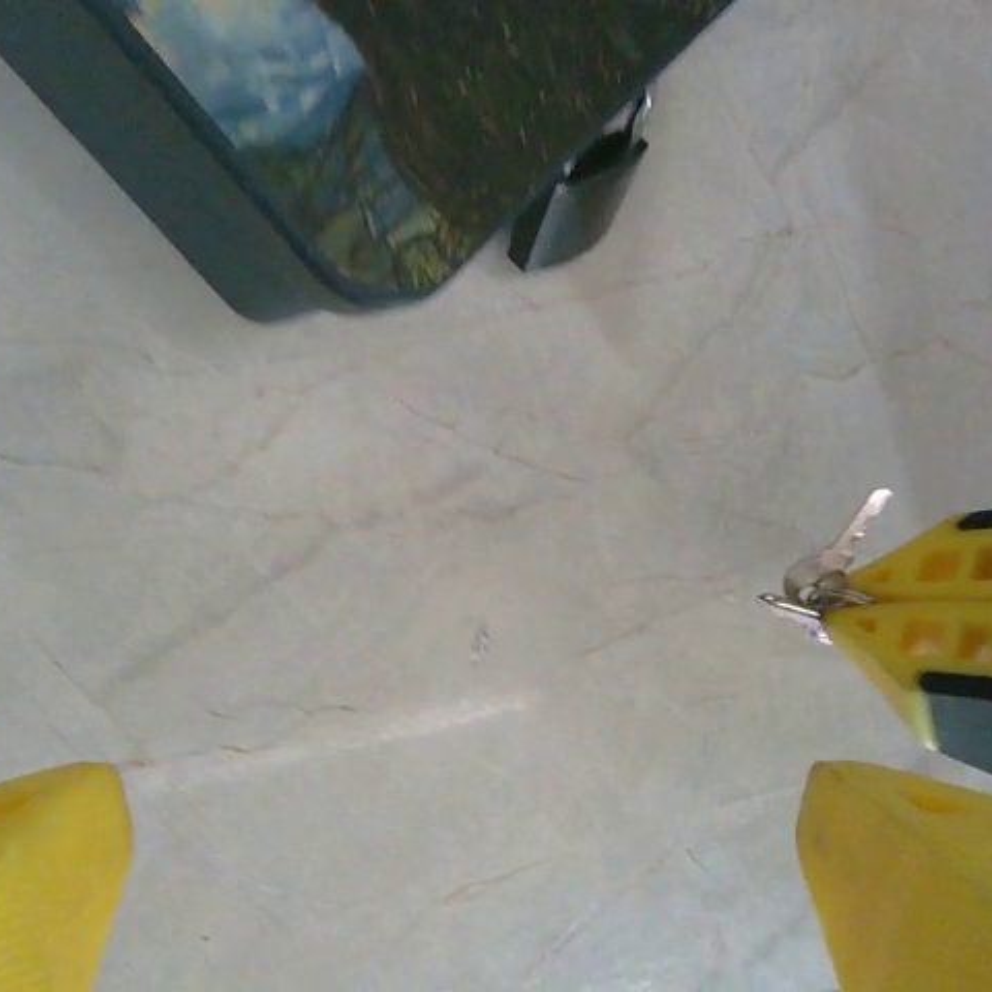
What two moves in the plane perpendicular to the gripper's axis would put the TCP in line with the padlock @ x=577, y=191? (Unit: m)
0.027 right; 0.054 up
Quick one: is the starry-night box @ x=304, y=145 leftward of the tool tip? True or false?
True
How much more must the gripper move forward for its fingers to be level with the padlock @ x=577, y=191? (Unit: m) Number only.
0.128
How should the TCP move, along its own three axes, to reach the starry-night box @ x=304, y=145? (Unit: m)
0.022 left; 0.067 up; 0.053 forward
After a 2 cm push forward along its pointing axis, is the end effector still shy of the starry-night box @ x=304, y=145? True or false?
True
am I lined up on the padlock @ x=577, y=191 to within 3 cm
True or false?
False
